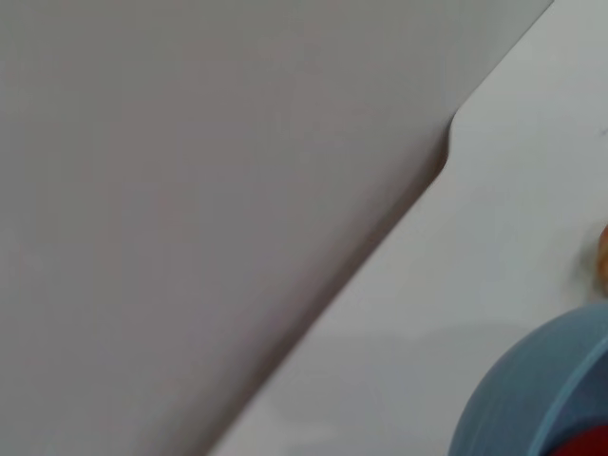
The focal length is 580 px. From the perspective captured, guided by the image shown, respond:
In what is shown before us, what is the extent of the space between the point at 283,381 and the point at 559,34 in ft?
1.151

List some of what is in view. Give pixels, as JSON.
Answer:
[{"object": "orange", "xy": [588, 445]}]

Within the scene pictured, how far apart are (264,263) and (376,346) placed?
0.296ft

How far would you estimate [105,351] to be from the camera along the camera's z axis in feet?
0.963

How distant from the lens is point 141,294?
0.291 meters

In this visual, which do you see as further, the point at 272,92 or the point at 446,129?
the point at 446,129

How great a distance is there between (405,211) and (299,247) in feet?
0.346

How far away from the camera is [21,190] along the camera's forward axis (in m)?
0.213

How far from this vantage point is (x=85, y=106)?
0.700 feet

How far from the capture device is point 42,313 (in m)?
0.251

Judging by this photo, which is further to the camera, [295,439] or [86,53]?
[295,439]

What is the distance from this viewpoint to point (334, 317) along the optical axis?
389 millimetres

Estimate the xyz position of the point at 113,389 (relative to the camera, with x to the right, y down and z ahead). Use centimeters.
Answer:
(-9.9, 8.5, 31.3)

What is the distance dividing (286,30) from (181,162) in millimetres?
79

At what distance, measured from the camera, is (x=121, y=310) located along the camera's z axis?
0.286 metres

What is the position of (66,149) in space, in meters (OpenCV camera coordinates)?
(-0.086, -0.030, 0.217)

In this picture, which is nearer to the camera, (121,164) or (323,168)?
(121,164)

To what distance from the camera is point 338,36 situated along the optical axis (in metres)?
0.306
